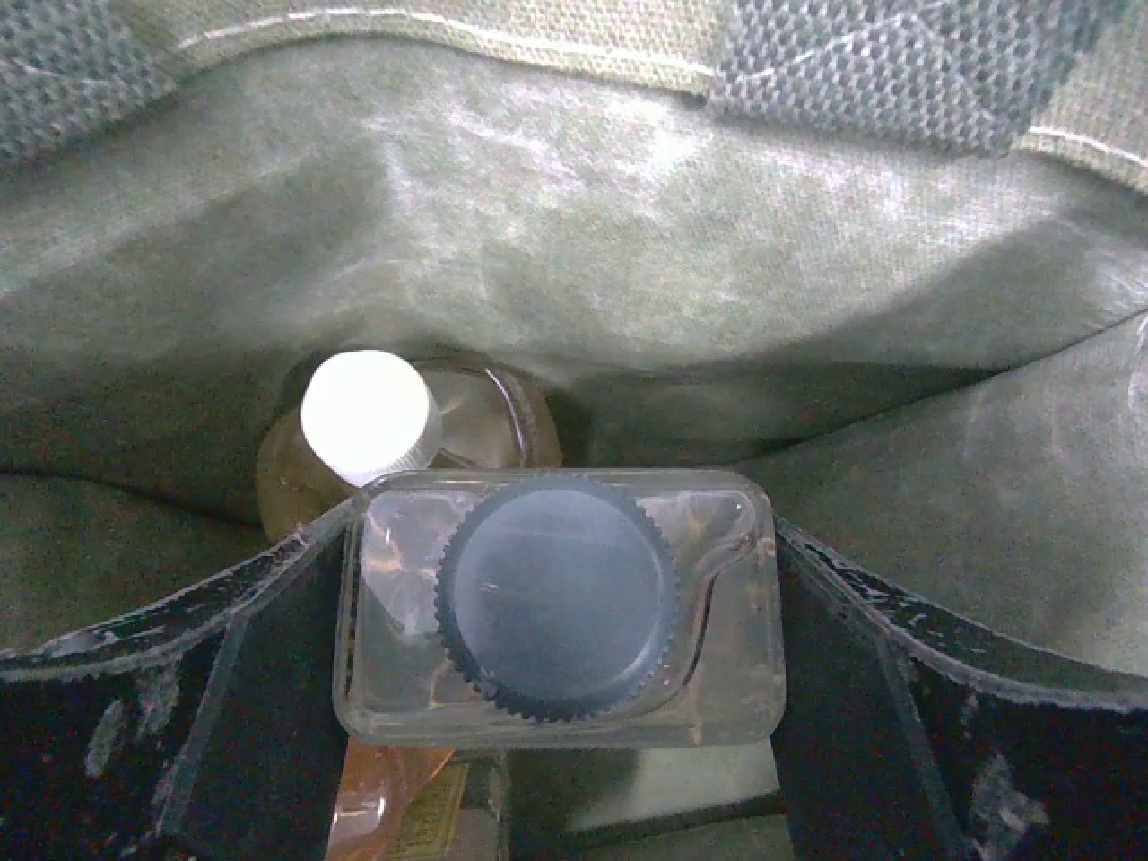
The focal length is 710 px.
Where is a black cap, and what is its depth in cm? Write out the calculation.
Pixel: (556, 601)
Edge pixels: (527, 479), (586, 714)
Apparent size = sqrt((586 - 527)**2 + (714 - 479)**2) = 242 px
Actual size ~ 3.2 cm
Distance = focal length * actual size / apparent size = 710 * 3.2 / 242 = 9.4 cm
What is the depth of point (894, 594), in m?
0.097
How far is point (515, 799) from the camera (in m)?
0.324
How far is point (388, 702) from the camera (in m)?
0.109
